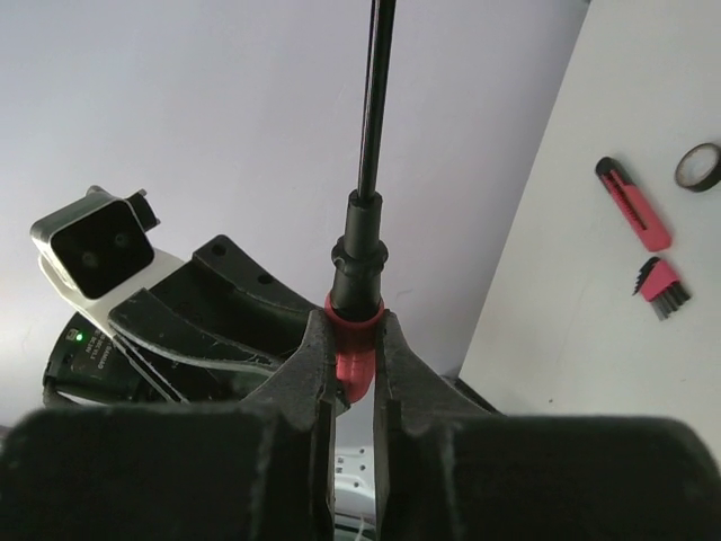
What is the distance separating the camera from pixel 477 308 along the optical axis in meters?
0.790

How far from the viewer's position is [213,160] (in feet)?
2.282

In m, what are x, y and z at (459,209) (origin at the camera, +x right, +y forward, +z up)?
(0.166, 0.766, 0.106)

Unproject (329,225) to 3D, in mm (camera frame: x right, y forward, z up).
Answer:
(-57, 733, 74)

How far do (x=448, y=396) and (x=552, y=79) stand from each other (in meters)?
0.838

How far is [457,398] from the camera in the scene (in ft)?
0.260

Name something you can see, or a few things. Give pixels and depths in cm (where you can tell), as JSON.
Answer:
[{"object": "dark ring", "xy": [701, 167]}, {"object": "black collar", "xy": [358, 265], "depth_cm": 12.2}, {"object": "red utility knife", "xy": [633, 203], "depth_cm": 45.3}]

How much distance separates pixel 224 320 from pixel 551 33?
31.43 inches

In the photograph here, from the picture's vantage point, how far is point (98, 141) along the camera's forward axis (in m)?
0.669

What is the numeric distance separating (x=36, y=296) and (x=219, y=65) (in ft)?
1.536

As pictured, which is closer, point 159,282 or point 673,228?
point 159,282

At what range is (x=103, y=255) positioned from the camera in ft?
0.718

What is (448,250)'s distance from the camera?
0.771 m

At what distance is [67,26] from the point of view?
645 millimetres

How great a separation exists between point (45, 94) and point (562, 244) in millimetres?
774

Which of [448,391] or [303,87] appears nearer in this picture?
[448,391]

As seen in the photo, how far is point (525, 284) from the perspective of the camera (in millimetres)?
623
